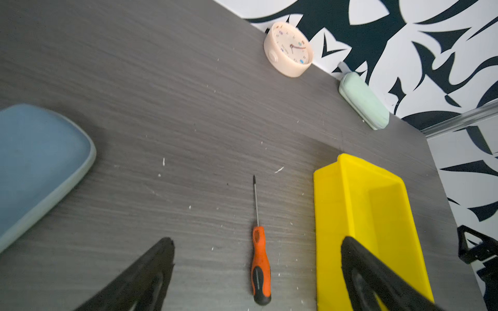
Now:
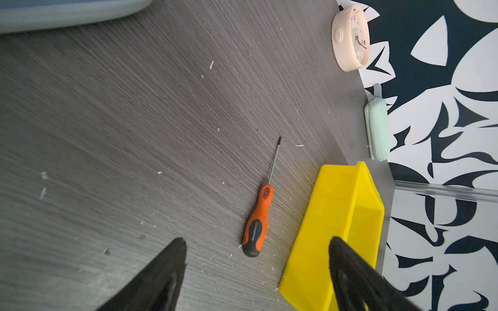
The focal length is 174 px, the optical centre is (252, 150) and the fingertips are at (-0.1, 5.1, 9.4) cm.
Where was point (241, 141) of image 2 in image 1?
[216, 203]
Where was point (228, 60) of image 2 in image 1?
[176, 148]
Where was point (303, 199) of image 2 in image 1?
[306, 216]
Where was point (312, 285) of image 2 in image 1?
[343, 302]
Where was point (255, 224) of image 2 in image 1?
[256, 272]
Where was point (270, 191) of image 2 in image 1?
[260, 232]
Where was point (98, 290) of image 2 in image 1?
out of view
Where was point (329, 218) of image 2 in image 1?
[334, 225]
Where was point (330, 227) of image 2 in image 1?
[337, 233]
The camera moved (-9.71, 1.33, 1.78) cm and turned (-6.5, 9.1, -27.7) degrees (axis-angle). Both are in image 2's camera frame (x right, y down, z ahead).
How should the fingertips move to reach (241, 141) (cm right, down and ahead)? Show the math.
Match in image 1: (216, 203)
Lens distortion: small
With the camera's turn undone = (216, 203) rotated by (6.5, -9.1, 27.7) degrees = (171, 155)
Disparity in x = 171 − 241 = -70 px
Pixels from centre = 171 − 252 = -81 px
Depth = (focal length × move right − pixels from centre × move ahead) ÷ disparity = (174 × (-9.71) − (-81) × 1.78) ÷ (-70) = (-1689.54 − (-144.18)) ÷ (-70) = -1545.36 ÷ (-70) = 22.1 cm
Right of the camera = (x − centre x) × depth ÷ focal length = (241 − 252) × 22.1 ÷ 174 = -1.4 cm
Down from the camera = (y − centre y) × depth ÷ focal length = (141 − 150) × 22.1 ÷ 174 = -1.1 cm
From the fingertips = (right, down, depth) − fingertips = (-1.4, -1.1, 22.1) − (-0.1, 5.1, 9.4) = (-1.3, -6.2, 12.7) cm
Between the fingers? no
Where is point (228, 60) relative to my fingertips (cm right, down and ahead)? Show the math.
Match in image 1: (176, 148)
Lens distortion: small
With the camera's turn undone = (176, 148) rotated by (6.5, -9.1, 27.7) degrees = (155, 82)
Disparity in x = 155 − 228 = -73 px
Pixels from centre = 155 − 252 = -97 px
Depth = (focal length × move right − pixels from centre × move ahead) ÷ disparity = (174 × (-9.71) − (-97) × 1.78) ÷ (-73) = (-1689.54 − (-172.66)) ÷ (-73) = -1516.88 ÷ (-73) = 20.8 cm
Right of the camera ≈ -2.9 cm
Down from the camera ≈ -10.1 cm
From the fingertips = (right, down, depth) − fingertips = (-2.9, -10.1, 20.8) − (-0.1, 5.1, 9.4) = (-2.8, -15.2, 11.4) cm
Between the fingers? no
